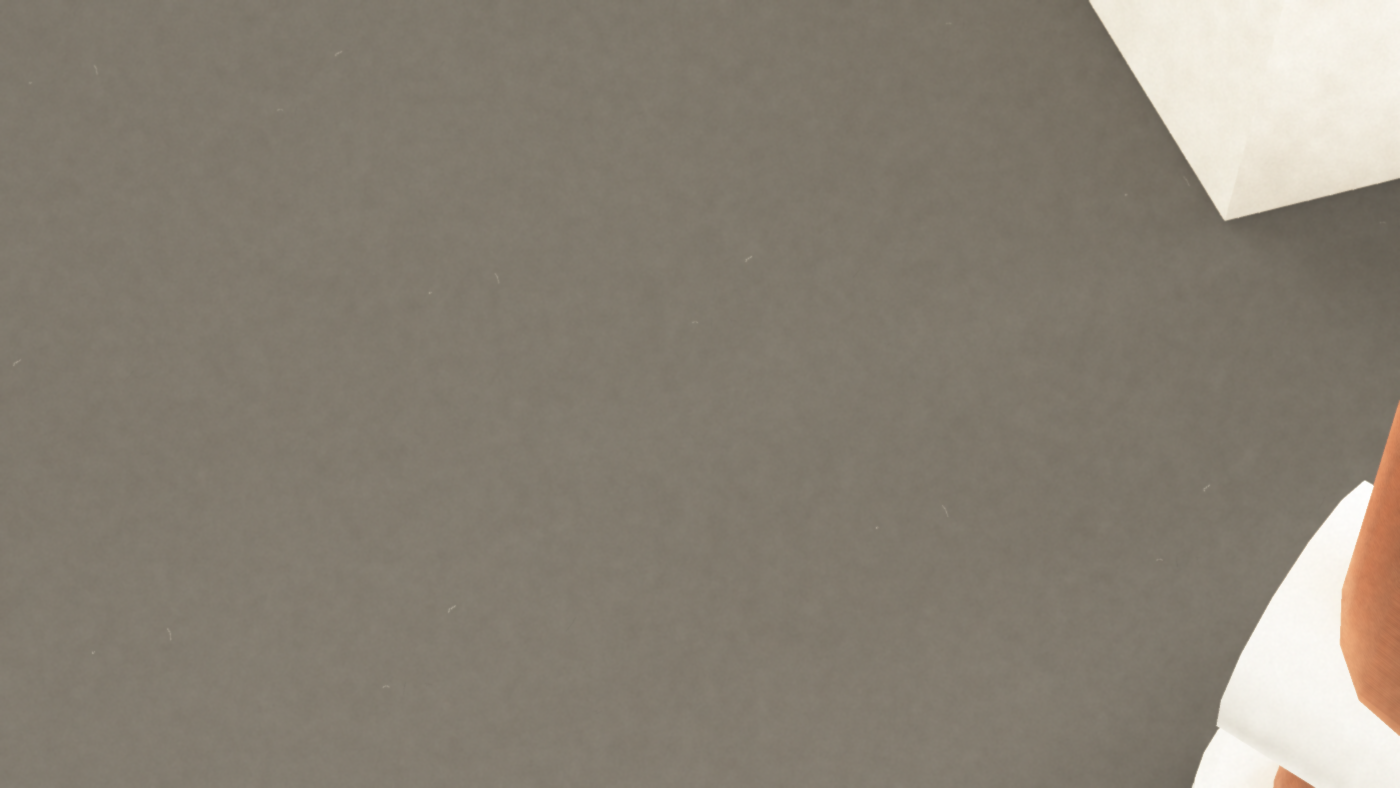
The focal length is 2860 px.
The point at (1384, 179) and the point at (1224, 680): distance, in centimetres? Leave out the unit.
20

In terms of distance to the camera, which is greater: the point at (1206, 694) or the point at (1384, 179)?
point at (1384, 179)

Could you estimate how far the point at (1374, 588) is from the camera, in centimetres? Leave out the unit.
61

